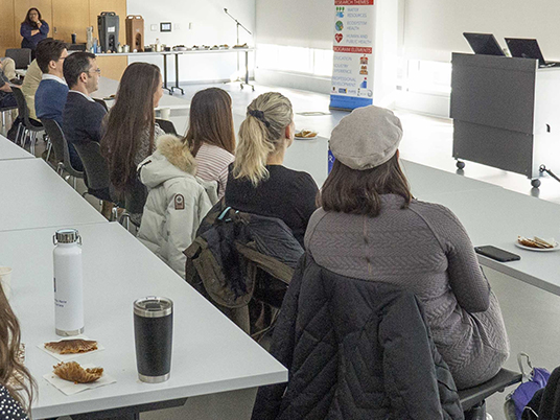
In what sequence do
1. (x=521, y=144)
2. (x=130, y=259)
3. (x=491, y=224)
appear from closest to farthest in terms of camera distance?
(x=130, y=259) → (x=491, y=224) → (x=521, y=144)

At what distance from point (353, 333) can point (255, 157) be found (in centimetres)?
101

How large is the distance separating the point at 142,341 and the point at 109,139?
8.05ft

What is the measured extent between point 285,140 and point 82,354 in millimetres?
1350

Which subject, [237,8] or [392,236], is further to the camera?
[237,8]

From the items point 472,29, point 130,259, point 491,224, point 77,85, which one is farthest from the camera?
point 472,29

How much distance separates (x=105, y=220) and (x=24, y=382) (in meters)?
1.60

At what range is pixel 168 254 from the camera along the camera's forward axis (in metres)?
3.18

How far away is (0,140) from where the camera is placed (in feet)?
15.6

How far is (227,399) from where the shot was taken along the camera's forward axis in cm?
322

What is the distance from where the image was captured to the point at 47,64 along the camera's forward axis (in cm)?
599

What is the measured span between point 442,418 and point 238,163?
118 centimetres

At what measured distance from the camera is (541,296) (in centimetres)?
434

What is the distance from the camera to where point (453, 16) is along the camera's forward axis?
32.3 feet

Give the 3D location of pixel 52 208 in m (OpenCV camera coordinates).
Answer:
(-0.86, 0.00, 3.22)

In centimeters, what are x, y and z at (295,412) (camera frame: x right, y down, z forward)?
(3, 50, 220)

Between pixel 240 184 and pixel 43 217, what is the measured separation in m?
0.75

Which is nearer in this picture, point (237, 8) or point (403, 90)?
point (403, 90)

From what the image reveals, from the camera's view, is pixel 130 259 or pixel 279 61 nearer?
pixel 130 259

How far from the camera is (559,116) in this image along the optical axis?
21.2 ft

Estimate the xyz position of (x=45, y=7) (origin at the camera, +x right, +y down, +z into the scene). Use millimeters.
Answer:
(-3574, -3087, 12809)

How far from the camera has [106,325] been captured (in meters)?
2.07

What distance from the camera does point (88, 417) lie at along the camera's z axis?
5.84 ft
